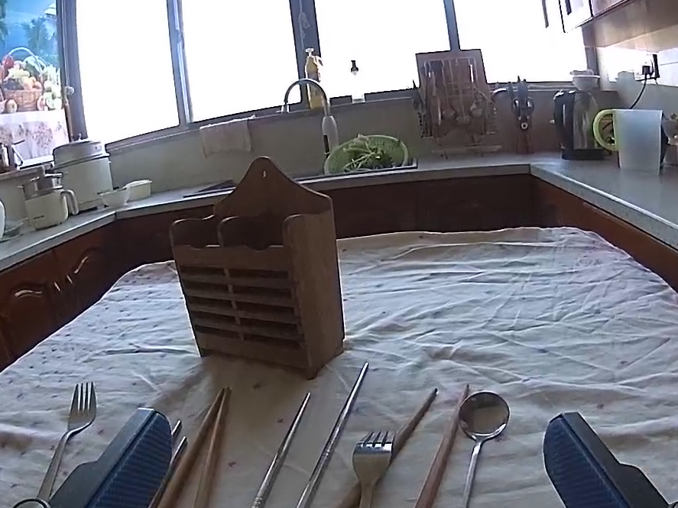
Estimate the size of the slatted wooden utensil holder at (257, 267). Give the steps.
Actual size ≈ 18.6 cm
Edge pixels: (246, 173), (266, 361)
Size in the image = √((266 - 246)² + (361 - 173)²) = 189 px
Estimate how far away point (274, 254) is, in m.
0.38
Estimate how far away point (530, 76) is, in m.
1.91
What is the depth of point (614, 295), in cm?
47.1
